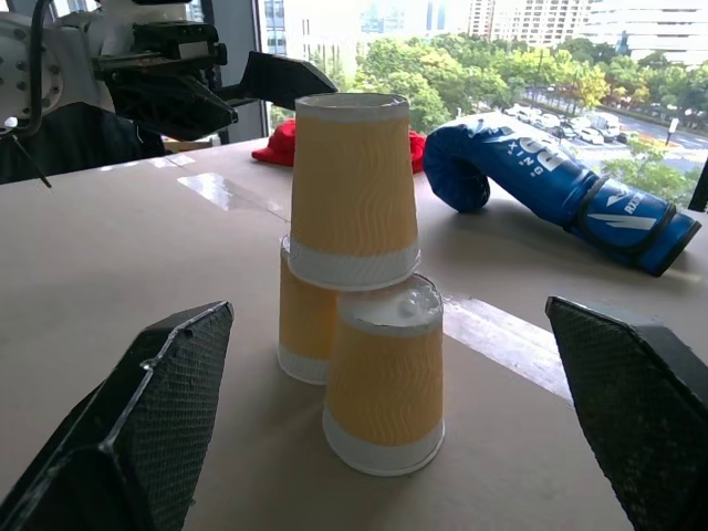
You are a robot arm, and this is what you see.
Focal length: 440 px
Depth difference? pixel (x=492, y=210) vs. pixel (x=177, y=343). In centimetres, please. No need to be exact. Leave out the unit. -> 46
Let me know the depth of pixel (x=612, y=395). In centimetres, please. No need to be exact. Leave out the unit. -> 8
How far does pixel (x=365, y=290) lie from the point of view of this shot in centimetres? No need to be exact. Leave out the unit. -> 20
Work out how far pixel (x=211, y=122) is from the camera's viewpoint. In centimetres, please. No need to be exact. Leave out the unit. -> 21
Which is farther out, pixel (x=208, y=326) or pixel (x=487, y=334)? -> pixel (x=487, y=334)
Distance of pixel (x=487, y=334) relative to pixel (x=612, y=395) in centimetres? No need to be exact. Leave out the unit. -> 25
